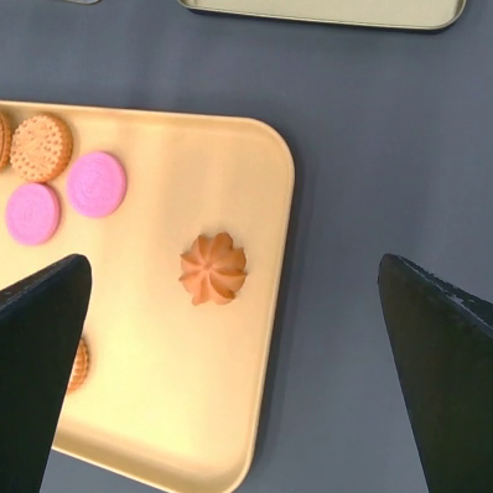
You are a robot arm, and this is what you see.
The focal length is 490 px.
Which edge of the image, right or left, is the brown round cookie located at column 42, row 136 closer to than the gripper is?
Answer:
left
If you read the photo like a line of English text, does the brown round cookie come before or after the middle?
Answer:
before
